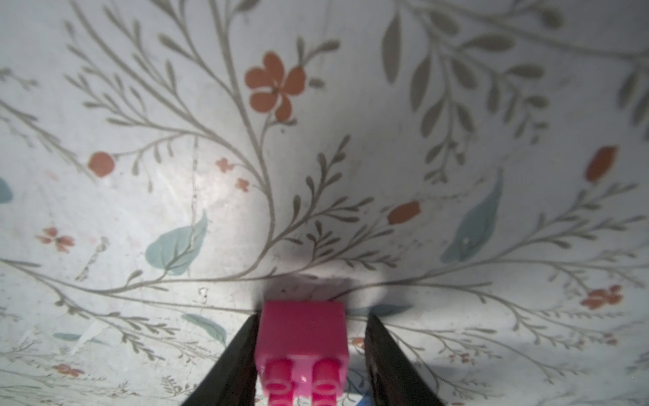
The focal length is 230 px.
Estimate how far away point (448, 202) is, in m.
0.07
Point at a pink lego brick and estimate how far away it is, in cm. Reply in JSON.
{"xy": [301, 351], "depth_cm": 7.6}
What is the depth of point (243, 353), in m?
0.07
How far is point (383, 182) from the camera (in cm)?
6.3
